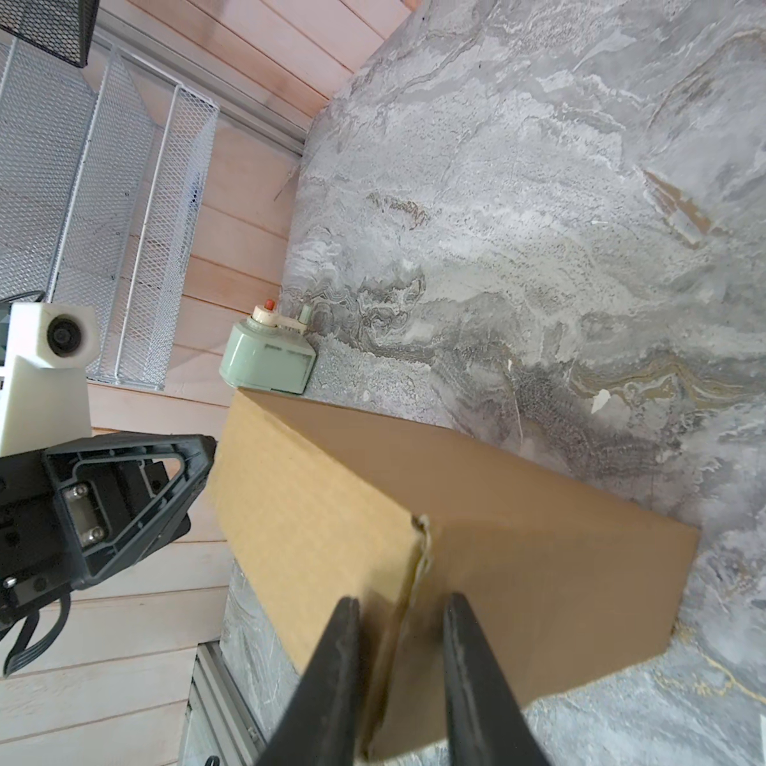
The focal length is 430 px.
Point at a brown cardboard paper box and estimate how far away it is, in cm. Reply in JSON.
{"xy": [381, 509], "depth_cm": 9.5}
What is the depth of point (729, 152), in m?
0.191
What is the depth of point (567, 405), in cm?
23.3
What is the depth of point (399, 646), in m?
0.085
